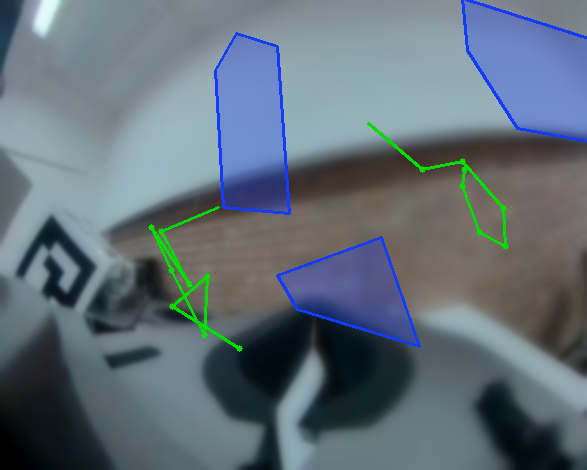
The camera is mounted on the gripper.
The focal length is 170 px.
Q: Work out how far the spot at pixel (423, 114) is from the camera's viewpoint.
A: Roughly 45.0 cm.
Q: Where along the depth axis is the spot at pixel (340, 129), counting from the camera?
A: Its depth is about 56.4 cm.
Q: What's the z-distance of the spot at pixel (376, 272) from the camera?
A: The spot at pixel (376, 272) sits about 64.5 cm away.
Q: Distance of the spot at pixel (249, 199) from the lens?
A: The camera is 86.0 cm from the spot at pixel (249, 199).
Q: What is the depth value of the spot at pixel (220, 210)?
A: Maybe 92.6 cm.
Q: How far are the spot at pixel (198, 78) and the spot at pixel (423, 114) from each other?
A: Close to 152.1 cm.
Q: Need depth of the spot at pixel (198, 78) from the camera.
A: About 93.3 cm from the camera.
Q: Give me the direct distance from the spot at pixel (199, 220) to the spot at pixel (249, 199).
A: Close to 37.9 cm.
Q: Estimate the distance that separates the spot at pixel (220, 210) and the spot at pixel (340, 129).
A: They're about 73.4 cm apart.
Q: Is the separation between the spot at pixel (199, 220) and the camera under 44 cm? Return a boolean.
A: False
